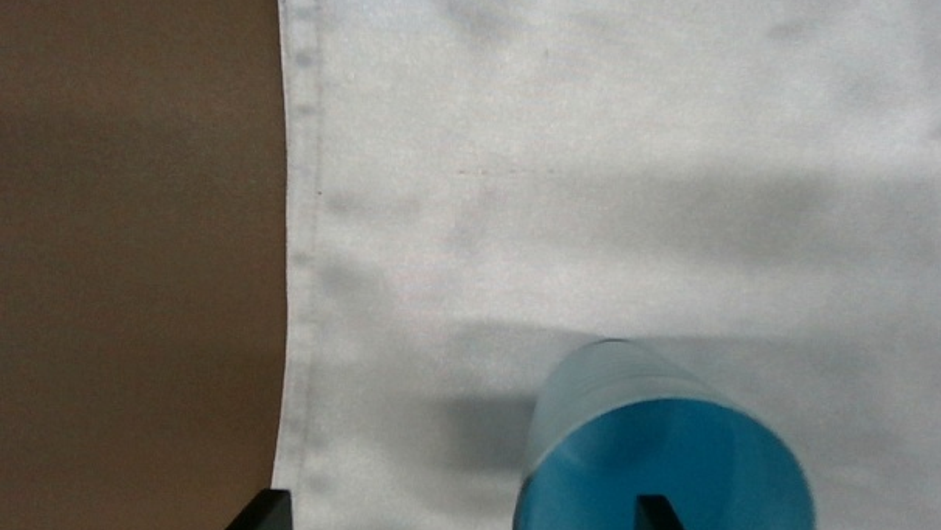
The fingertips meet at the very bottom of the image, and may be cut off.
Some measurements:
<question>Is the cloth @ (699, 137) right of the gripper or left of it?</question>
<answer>I'd say right.</answer>
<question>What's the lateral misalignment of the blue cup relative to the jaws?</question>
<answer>Something like 2.2 inches right.</answer>
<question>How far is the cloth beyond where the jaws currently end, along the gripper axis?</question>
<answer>About 2.2 inches.</answer>
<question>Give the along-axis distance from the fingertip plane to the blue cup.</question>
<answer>2.4 inches.</answer>
